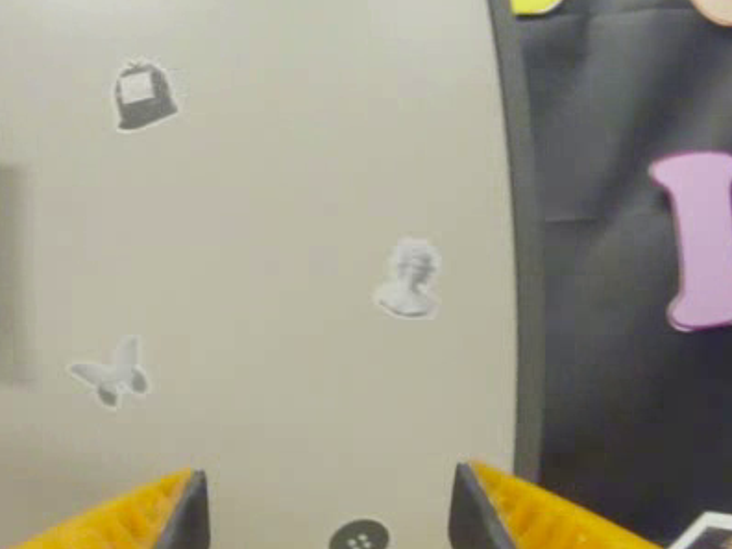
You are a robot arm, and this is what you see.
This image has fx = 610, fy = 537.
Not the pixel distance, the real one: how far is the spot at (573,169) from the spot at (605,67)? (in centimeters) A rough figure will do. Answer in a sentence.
As the crow flies, the spot at (573,169) to the spot at (605,67) is 20 cm.
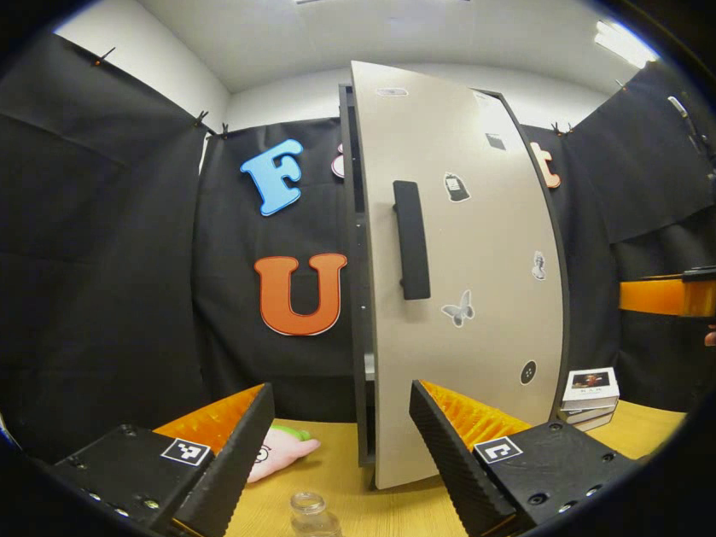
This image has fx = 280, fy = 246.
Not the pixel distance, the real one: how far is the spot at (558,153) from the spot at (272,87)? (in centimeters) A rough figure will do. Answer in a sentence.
As the crow flies, the spot at (558,153) to the spot at (272,87) is 181 cm.
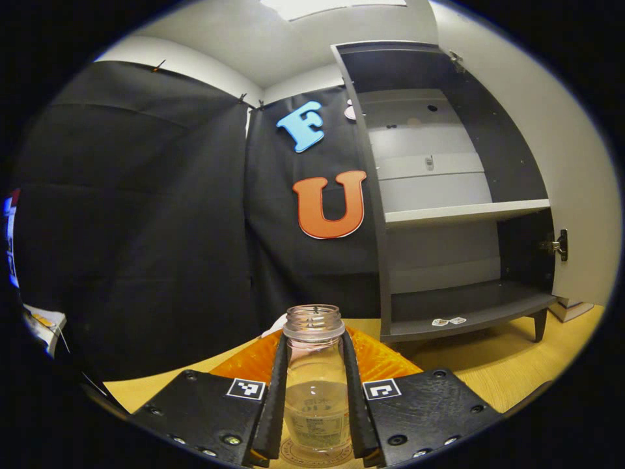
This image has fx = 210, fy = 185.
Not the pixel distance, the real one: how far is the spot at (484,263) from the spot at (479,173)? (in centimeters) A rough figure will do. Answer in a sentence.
As the crow flies, the spot at (484,263) to the spot at (479,173) is 30 cm.
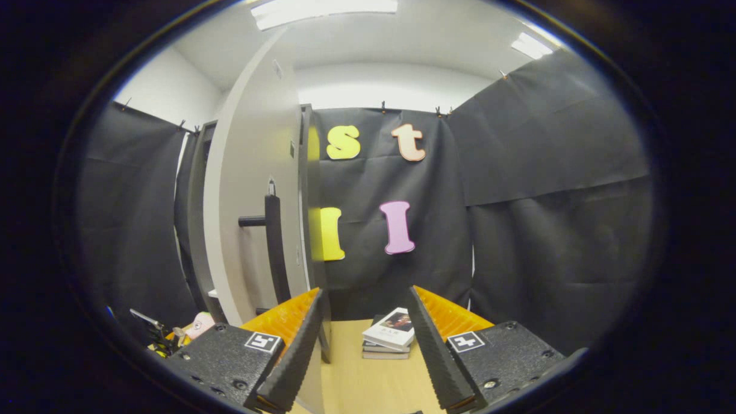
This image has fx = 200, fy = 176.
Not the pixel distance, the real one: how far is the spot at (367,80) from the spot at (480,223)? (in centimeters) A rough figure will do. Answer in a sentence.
As the crow flies, the spot at (367,80) to the spot at (480,223) is 125 cm.
